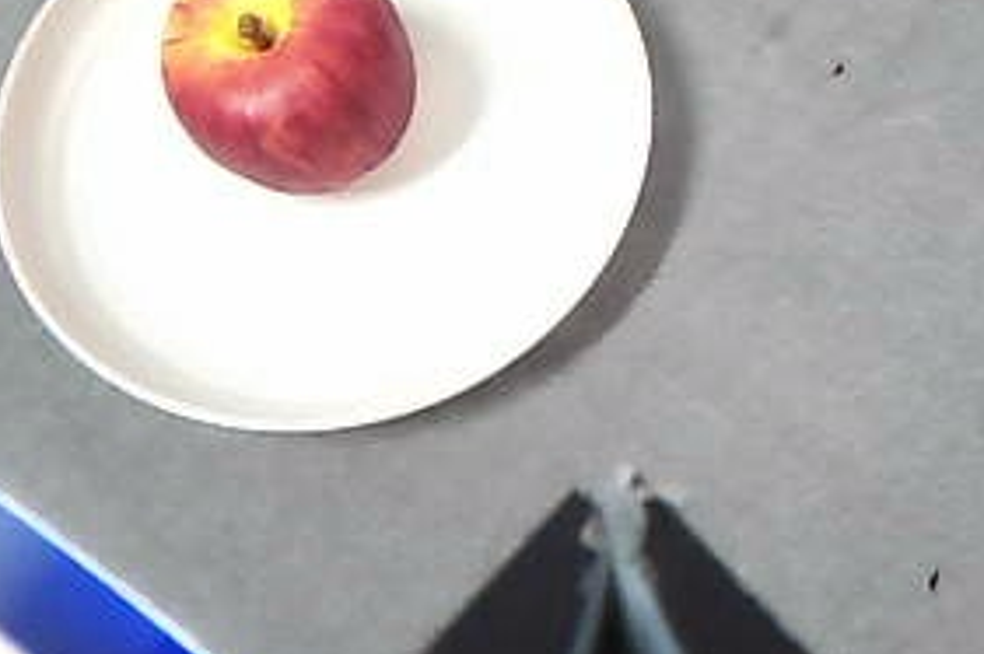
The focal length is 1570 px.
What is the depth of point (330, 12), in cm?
44.2
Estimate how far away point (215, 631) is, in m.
0.43
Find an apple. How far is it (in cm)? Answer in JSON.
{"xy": [288, 61], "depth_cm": 43.6}
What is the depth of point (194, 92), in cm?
44.2
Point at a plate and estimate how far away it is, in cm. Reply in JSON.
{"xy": [239, 306], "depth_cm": 46.9}
